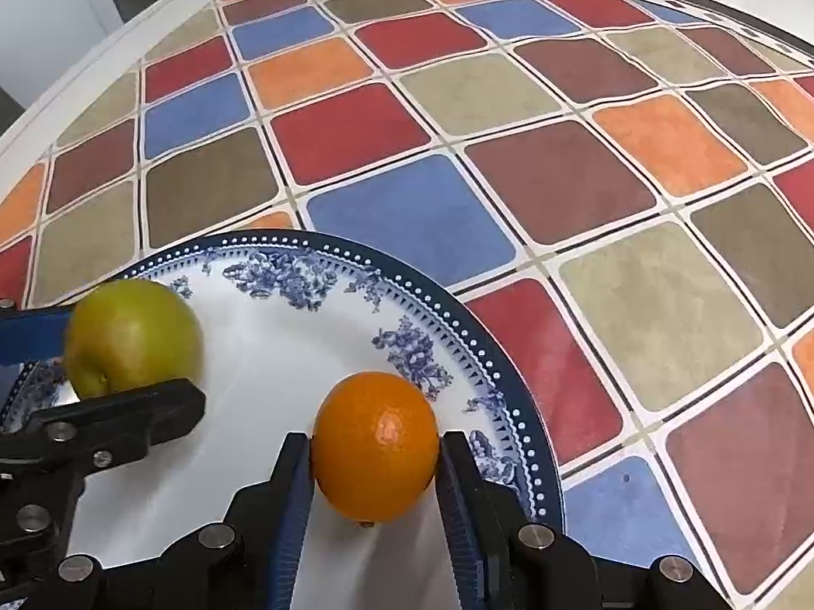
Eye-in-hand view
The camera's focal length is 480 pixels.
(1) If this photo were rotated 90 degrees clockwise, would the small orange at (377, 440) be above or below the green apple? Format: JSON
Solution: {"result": "below"}
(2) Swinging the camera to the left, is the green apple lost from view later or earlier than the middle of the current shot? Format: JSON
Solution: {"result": "later"}
